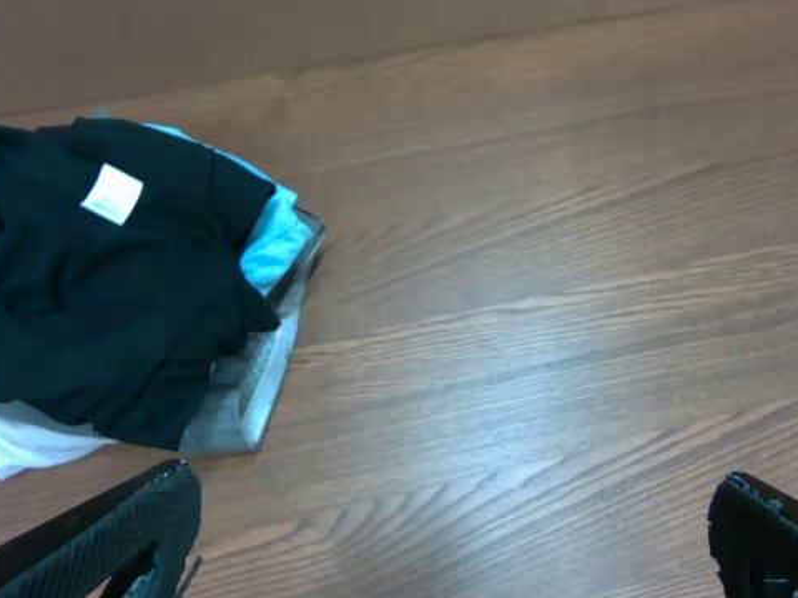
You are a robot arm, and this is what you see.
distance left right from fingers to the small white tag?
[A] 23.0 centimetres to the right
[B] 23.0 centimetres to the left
B
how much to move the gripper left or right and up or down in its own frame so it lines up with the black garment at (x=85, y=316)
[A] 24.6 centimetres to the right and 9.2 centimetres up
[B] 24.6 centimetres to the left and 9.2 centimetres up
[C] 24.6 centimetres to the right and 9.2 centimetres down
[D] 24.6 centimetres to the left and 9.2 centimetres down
D
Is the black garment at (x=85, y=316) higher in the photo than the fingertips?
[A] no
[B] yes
B
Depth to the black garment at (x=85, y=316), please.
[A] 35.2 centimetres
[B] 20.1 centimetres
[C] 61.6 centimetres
A
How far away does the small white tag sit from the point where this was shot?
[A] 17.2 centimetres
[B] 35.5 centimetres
B
